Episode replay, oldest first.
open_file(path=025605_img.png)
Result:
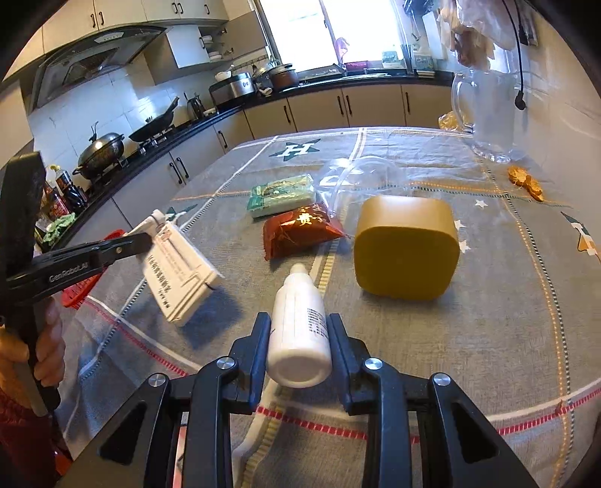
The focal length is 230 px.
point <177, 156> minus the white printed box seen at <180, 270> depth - 83.3 centimeters
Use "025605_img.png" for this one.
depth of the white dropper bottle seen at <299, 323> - 9.9 centimeters
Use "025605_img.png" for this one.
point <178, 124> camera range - 145.7 centimeters
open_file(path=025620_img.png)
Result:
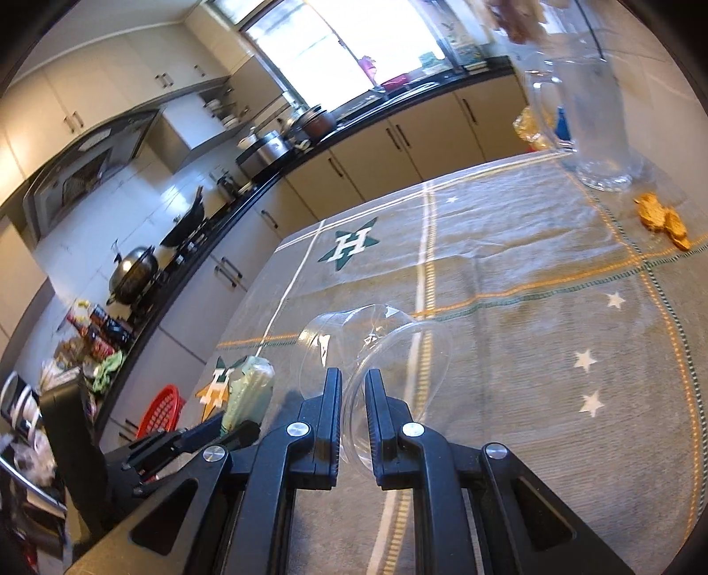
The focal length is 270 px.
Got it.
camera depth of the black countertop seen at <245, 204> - 123.6 centimeters
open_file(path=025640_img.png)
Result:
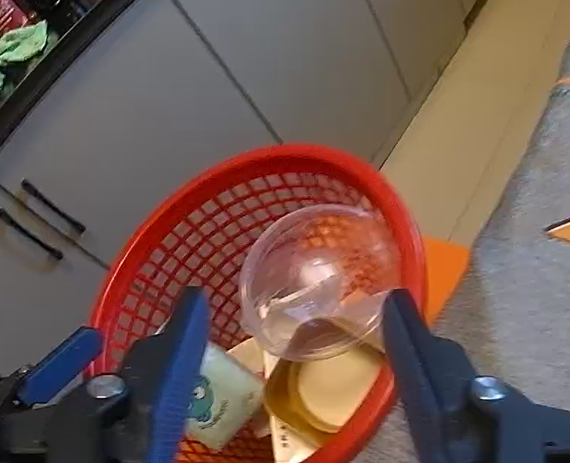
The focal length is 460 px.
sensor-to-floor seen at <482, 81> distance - 116.9 centimeters
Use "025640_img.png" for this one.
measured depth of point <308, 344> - 22.1 centimeters
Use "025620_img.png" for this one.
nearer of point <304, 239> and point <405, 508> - point <405, 508>
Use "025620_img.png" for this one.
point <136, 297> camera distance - 96.1 centimeters
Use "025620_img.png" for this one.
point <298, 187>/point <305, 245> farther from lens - point <298, 187>
